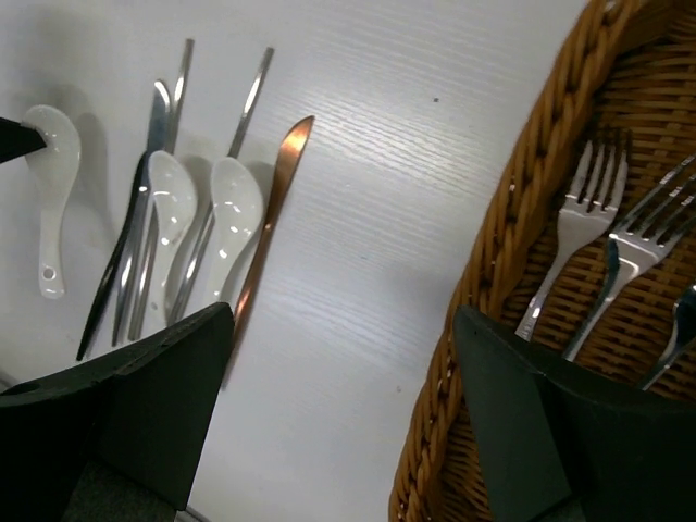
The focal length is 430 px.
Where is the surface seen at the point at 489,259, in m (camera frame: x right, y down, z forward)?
(0.055, 0.001, 0.176)

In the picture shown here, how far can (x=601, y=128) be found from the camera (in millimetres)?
194

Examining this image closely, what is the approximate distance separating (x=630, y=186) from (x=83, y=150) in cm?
37.2

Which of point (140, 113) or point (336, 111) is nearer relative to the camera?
point (336, 111)

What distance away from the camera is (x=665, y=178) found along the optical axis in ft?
0.623

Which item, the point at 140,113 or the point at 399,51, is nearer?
the point at 399,51

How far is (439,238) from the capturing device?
0.242 meters

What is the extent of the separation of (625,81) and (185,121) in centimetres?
26.0

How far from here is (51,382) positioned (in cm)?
7.9

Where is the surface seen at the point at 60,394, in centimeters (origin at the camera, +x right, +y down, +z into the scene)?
(-4.9, 2.3, 7.0)

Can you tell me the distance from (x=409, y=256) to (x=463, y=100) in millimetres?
90

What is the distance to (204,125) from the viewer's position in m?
0.287

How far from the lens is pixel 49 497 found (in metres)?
0.066

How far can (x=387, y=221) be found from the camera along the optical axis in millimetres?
251

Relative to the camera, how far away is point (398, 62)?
23.4cm

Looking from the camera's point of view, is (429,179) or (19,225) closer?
(429,179)

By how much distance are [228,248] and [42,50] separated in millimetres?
227
